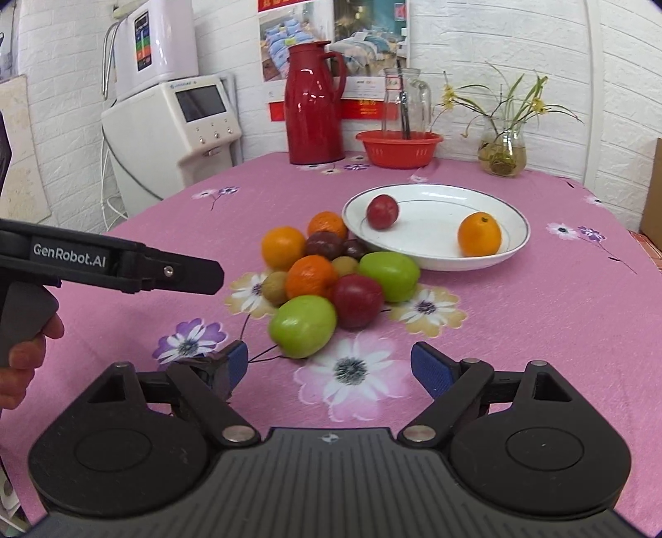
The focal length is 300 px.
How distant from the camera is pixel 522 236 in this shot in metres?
0.262

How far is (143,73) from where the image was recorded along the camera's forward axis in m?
0.612

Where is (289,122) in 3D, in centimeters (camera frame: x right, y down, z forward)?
(-9.8, -33.8, 65.6)

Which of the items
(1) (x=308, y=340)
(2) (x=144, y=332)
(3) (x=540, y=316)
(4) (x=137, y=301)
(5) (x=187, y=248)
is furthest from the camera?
(5) (x=187, y=248)

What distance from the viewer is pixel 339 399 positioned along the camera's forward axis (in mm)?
170

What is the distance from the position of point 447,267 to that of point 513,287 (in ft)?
0.231

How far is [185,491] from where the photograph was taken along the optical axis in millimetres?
37

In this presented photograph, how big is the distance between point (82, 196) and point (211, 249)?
0.908 meters

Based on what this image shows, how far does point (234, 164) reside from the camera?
91.3 cm

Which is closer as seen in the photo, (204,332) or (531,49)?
(204,332)

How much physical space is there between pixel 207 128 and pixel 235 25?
13.36 inches

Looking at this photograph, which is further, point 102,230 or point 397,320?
point 102,230

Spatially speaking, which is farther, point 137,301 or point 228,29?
point 228,29

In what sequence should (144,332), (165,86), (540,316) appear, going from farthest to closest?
1. (165,86)
2. (144,332)
3. (540,316)

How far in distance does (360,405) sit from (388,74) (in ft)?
1.924

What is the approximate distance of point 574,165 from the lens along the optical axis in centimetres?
52.4

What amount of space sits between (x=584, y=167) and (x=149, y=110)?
1.104m

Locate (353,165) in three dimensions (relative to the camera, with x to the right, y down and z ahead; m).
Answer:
(0.047, -0.219, 0.632)

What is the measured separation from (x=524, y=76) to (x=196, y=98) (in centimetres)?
81.1

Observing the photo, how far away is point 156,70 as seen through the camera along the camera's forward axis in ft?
1.950

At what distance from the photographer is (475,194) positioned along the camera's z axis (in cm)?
35.6

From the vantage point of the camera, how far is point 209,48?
0.723m

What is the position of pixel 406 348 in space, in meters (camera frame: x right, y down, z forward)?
(0.051, 0.054, 0.199)
